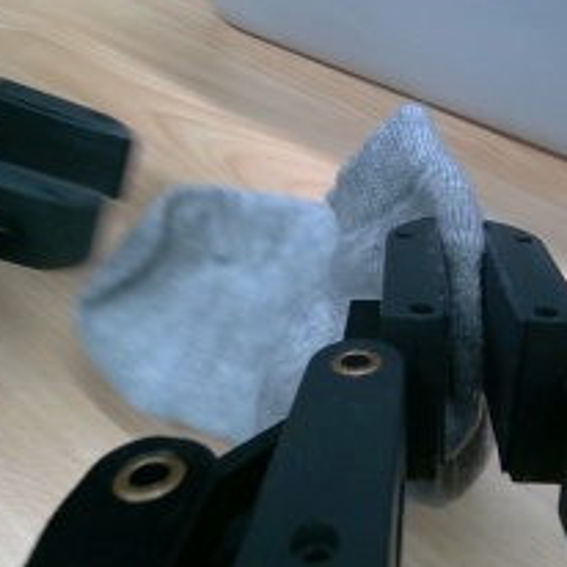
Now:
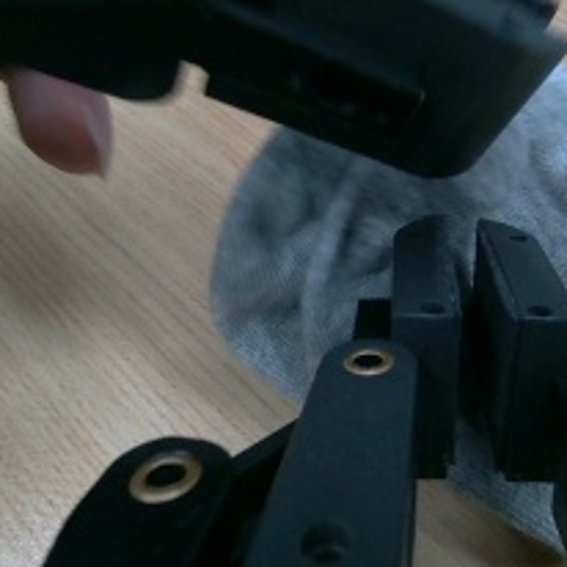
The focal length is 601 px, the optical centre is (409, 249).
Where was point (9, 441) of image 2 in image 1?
[6, 445]
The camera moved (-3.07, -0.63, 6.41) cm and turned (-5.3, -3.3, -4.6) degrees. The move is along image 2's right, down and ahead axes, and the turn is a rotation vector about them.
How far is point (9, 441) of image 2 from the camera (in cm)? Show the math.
In image 1: (6, 445)
Lens distortion: small
Without the rotation = (6, 445) rotated by (5.3, 3.3, 4.6) degrees = (51, 350)
Disparity in y = 350 − 441 = -91 px
Pixels from centre = 350 − 249 = 101 px
Depth = (focal length × move down − pixels from centre × move ahead) / disparity = (601 × (-0.63) − 101 × 6.41) / (-91) = (-378.63 − 647.41) / (-91) = -1026.04 / (-91) = 11.3 cm
